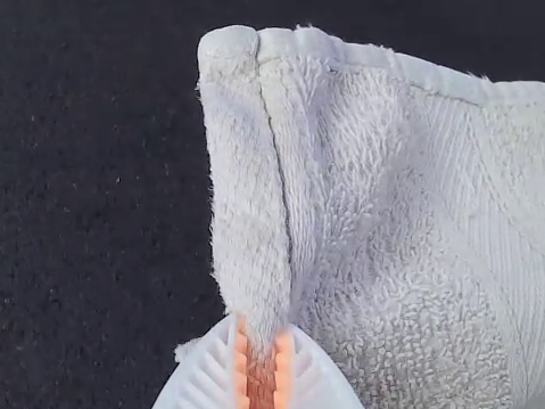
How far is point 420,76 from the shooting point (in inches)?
6.34

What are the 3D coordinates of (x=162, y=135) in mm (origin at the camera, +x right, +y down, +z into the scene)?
(-34, -22, 192)

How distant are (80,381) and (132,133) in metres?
0.077

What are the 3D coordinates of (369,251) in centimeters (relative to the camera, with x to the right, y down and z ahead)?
(2.2, 1.1, 14.4)

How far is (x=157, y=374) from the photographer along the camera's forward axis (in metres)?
0.176

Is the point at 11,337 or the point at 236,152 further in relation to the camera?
the point at 11,337

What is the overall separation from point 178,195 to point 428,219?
7.6 centimetres

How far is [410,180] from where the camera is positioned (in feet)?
0.495

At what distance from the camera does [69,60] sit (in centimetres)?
19.5

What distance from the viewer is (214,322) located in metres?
0.181

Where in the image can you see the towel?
[388, 205]

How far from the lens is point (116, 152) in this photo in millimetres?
189

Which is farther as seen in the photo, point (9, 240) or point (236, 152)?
point (9, 240)

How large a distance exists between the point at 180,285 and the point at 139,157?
0.135 ft

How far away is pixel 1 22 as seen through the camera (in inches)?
7.71

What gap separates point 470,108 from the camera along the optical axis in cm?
16.4

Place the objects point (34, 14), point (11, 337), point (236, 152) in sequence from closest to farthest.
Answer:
1. point (236, 152)
2. point (11, 337)
3. point (34, 14)

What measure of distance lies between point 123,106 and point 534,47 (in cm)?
15.2
